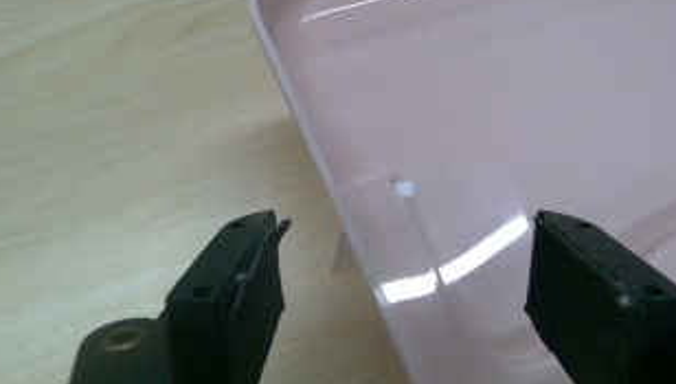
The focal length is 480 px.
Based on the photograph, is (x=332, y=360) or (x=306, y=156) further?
(x=306, y=156)

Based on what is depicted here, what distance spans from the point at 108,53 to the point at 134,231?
0.087m

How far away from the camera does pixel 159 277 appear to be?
0.213m

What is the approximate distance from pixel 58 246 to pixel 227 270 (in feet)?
0.552

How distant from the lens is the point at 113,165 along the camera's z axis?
222 millimetres

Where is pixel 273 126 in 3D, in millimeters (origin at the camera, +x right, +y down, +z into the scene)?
(-31, -32, 237)

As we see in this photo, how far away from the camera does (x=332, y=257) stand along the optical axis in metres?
0.226

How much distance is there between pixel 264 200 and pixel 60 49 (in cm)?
11.9

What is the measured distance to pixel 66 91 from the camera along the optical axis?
8.94 inches

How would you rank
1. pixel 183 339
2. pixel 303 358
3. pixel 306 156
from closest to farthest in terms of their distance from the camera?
pixel 183 339, pixel 303 358, pixel 306 156

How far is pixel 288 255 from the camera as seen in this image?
223 mm

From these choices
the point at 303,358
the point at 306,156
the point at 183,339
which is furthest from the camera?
the point at 306,156

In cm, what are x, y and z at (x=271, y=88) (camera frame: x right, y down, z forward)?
(-3.3, -5.1, 24.1)

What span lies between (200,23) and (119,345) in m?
0.210

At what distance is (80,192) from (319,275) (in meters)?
0.113

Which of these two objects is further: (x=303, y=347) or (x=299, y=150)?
(x=299, y=150)

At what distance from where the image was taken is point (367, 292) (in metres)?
0.224

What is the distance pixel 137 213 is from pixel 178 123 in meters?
0.046

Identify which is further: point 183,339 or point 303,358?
point 303,358

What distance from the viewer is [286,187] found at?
0.231 metres

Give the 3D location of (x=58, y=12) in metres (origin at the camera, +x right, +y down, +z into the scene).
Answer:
(-0.132, -0.085, 0.235)

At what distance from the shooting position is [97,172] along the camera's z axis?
0.220 metres

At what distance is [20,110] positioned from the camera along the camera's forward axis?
222 mm
